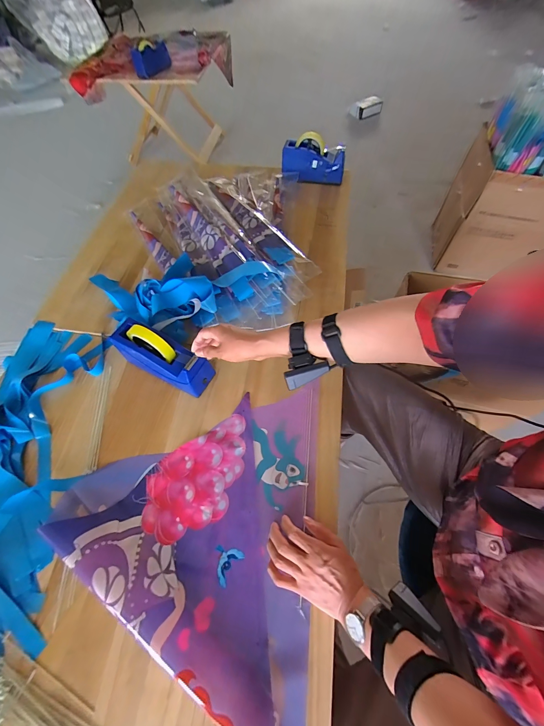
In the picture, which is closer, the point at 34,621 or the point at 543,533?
the point at 543,533

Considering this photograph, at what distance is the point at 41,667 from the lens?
420 mm

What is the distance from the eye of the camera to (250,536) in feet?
1.59

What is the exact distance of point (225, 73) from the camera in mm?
1877

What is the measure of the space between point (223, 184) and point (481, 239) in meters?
1.22

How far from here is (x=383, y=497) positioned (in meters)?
0.98

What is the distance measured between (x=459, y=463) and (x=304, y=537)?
1.017 feet

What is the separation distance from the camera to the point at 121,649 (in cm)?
42.8

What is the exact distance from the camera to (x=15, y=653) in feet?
1.40

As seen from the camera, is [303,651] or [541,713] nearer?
[541,713]

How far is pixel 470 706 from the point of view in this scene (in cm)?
27.9

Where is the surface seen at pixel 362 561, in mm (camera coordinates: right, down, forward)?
(285, 629, 906)

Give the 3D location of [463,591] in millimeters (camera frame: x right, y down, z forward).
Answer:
(243, 290, 362)

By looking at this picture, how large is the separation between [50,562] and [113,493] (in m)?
0.14

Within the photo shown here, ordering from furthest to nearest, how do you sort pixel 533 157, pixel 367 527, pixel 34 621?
pixel 533 157, pixel 367 527, pixel 34 621

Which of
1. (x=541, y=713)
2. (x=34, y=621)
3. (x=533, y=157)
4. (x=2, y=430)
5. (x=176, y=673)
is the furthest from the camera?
(x=533, y=157)

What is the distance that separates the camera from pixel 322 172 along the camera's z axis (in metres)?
0.97

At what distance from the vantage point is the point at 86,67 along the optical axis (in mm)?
1672

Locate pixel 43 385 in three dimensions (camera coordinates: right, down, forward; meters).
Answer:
(-0.513, 0.050, 0.641)

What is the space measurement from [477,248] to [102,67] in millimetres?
2316

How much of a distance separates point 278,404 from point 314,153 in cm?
86.3

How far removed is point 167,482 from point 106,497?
0.11m

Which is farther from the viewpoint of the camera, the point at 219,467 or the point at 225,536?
the point at 219,467
